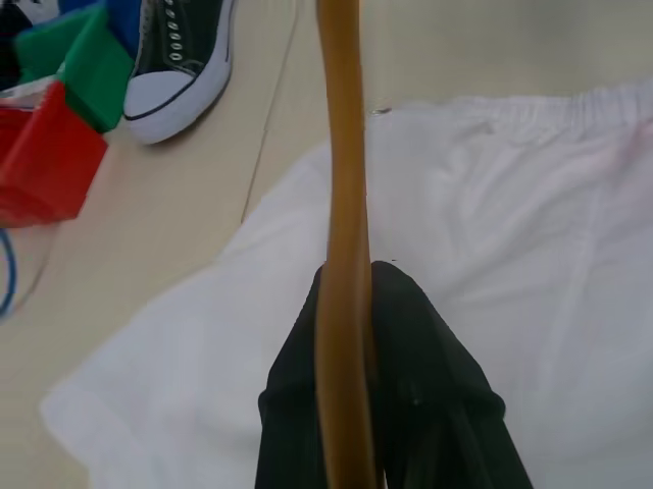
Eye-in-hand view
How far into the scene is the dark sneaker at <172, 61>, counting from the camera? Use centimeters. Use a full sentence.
From the viewpoint of this photo, the dark sneaker at <172, 61> is 37.8 cm away.

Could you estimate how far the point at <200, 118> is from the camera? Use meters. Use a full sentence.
The depth of the point at <200, 118> is 0.395 m.

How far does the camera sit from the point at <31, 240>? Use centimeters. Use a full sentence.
From the viewpoint of this photo, the point at <31, 240> is 39.7 cm away.

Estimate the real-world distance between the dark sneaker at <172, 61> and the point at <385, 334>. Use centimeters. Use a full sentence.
The real-world distance between the dark sneaker at <172, 61> and the point at <385, 334> is approximately 39.7 cm.

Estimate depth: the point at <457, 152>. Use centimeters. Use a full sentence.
The camera sees the point at <457, 152> at a depth of 24.0 cm.

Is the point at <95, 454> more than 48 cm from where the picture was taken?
no

